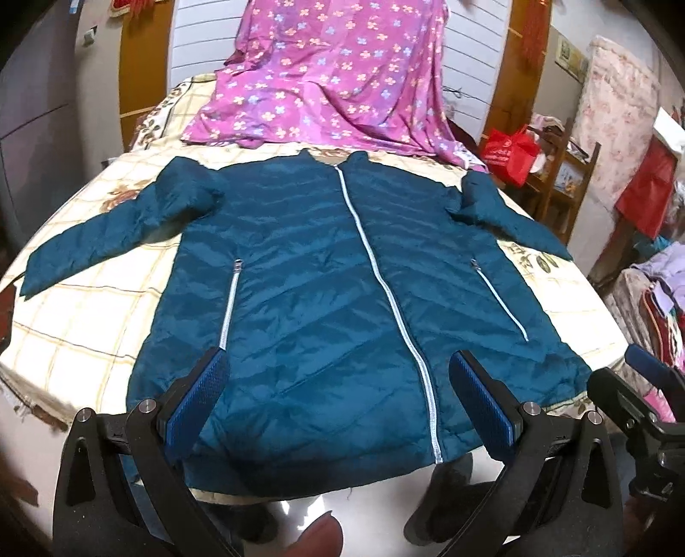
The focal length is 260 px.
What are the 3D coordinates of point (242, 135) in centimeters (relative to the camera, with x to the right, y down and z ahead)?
(-32.5, -48.9, 75.0)

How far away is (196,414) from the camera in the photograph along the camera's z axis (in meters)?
0.073

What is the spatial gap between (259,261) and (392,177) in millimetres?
406

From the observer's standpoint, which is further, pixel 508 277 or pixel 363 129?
pixel 363 129

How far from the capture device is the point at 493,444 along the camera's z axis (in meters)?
0.063

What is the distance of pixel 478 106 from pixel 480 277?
54.20 inches

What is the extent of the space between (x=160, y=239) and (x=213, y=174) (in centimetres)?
16.6

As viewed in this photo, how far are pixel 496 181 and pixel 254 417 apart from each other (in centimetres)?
146.1

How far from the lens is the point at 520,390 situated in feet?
0.671

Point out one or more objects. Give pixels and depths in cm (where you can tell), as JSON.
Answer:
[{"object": "bed", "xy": [86, 317]}, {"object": "pale zipper", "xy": [394, 306], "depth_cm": 28.3}]

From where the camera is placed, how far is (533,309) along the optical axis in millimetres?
324

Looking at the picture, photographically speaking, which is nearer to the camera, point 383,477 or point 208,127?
point 383,477

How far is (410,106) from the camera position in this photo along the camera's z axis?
1.001 metres

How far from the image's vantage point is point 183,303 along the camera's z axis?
0.247 metres

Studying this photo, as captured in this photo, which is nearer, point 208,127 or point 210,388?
point 210,388

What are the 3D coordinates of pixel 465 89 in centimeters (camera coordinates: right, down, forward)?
(69.8, -105.6, 105.0)

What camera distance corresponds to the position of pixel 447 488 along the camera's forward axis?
163mm

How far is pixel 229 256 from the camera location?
318 millimetres
